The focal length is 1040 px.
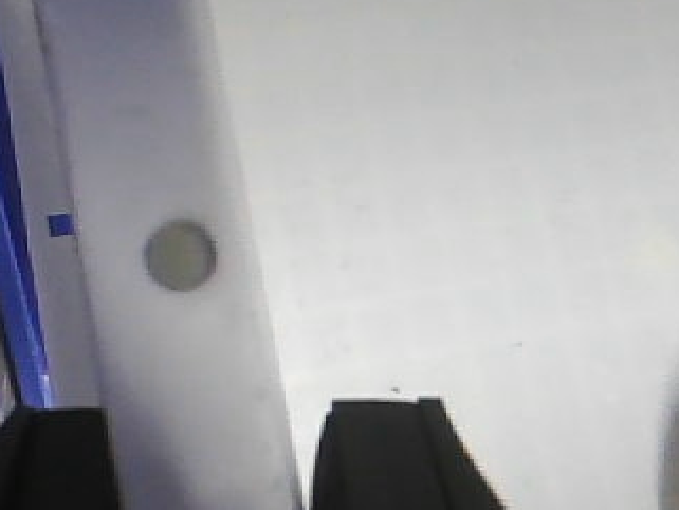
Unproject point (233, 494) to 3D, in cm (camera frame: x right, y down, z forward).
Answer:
(-0.8, 1.9, 8.2)

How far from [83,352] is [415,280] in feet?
0.53

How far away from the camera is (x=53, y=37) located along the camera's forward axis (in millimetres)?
83

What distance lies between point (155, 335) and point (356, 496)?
21 mm

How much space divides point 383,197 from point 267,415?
0.24 meters

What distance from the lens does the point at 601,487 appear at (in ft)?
1.07

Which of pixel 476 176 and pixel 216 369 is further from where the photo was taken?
pixel 476 176

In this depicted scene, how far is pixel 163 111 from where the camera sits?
0.268 ft

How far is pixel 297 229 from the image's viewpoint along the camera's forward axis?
0.31 m

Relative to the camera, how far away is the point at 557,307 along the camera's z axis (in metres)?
0.33

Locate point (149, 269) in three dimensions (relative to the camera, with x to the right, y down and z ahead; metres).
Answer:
(-0.015, 0.001, 0.081)

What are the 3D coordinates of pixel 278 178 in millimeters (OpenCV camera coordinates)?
(-18, -22, 308)

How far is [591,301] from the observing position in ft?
1.11

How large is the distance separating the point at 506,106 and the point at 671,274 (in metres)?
0.07

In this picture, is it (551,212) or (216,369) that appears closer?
(216,369)

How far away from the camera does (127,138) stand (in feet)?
0.27

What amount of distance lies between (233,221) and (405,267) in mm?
238

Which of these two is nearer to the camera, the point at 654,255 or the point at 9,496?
the point at 9,496

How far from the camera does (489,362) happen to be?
0.33 m

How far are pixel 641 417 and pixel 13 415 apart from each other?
266mm

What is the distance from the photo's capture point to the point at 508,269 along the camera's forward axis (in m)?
0.33
